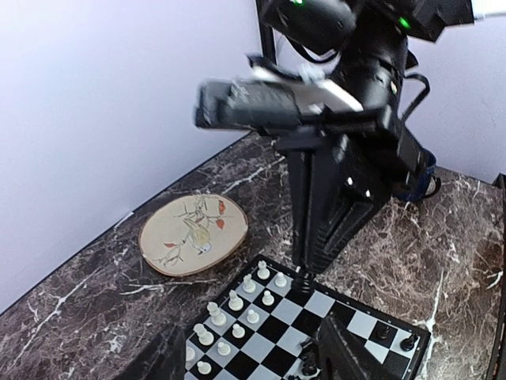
Which way is the small square black-and-silver checkered chessboard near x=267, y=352, left or right of the gripper jaws? right
Which way is the round beige plate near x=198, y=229, left or right of the gripper jaws? left
Which way is the black pawn near x=408, y=343, left or right of the gripper jaws? right
